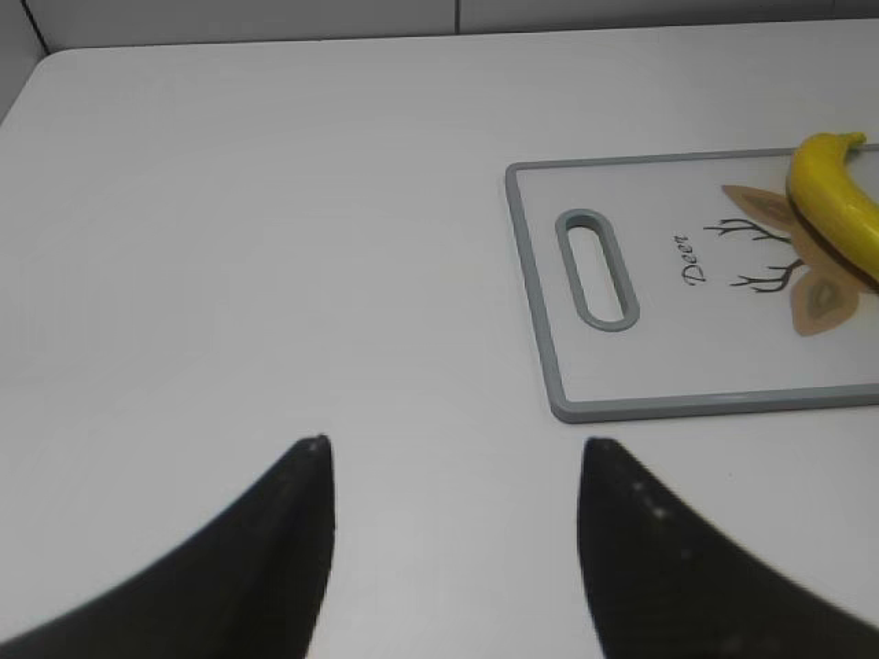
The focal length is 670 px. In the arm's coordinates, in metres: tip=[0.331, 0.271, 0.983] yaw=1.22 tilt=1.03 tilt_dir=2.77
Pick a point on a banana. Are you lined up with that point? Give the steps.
Banana: pixel (831, 202)
Spot straight below the gripper: below the image
Gap right in the image ≈ 0.260 m
Gap up in the image ≈ 0.291 m
Image right, in the arm's axes = (cos(yaw), sin(yaw)) = (cos(1.22), sin(1.22)) = (0.344, 0.939)
Image up, in the arm's axes = (-sin(yaw), cos(yaw)) = (-0.939, 0.344)
Move = gap right × image right + gap up × image up = 0.260 × (0.344, 0.939) + 0.291 × (-0.939, 0.344) = (-0.184, 0.344) m
Goal = tip + move = (0.331, 0.271) + (-0.184, 0.344) = (0.147, 0.615) m
Length of the move = √((-0.184)² + 0.344²) = 0.390 m
Lined up (within 0.02 m)? 0.390 ≥ 0.02, so no
